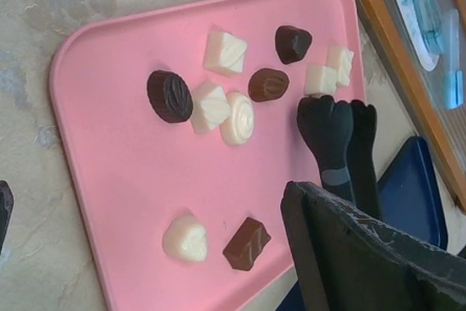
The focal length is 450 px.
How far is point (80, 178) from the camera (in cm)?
24.7
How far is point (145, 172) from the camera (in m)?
0.283
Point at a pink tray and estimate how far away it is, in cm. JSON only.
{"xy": [155, 171], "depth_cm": 28.8}
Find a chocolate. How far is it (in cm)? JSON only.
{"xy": [242, 250], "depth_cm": 32.5}
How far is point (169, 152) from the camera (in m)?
0.295
